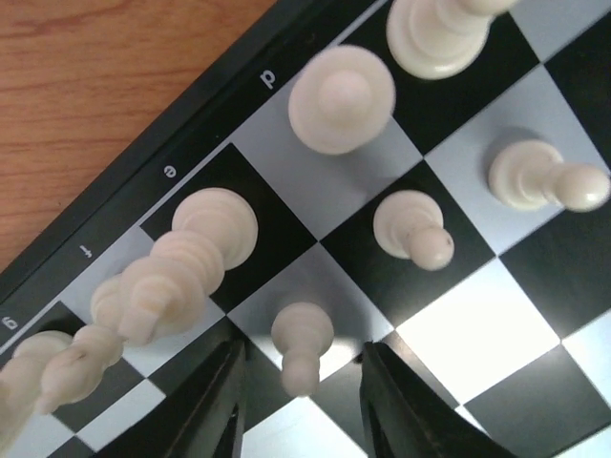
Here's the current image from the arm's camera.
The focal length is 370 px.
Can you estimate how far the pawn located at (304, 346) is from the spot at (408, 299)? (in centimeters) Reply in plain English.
It comes to 3.1 centimetres.
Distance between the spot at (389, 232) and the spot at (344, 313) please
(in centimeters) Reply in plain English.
They're about 2.6 centimetres apart.
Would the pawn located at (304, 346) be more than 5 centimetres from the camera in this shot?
Yes.
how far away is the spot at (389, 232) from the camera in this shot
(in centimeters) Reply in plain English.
It's 8.3 centimetres away.
